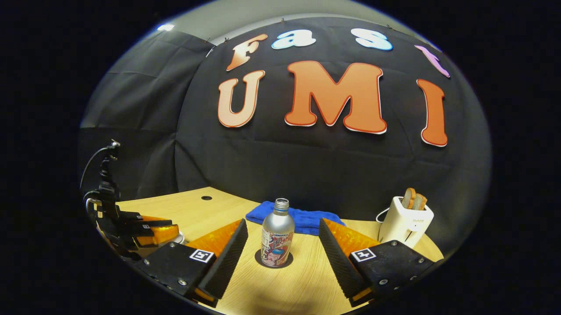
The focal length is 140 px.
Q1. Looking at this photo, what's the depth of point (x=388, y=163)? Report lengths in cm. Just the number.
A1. 39.9

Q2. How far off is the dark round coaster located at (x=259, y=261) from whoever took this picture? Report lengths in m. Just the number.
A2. 0.245

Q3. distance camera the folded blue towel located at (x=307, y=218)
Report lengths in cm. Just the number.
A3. 45.3

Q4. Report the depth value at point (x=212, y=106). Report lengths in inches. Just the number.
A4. 27.2

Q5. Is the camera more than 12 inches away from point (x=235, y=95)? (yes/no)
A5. Yes.

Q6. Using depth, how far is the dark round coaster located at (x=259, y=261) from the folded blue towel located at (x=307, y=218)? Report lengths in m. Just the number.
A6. 0.254

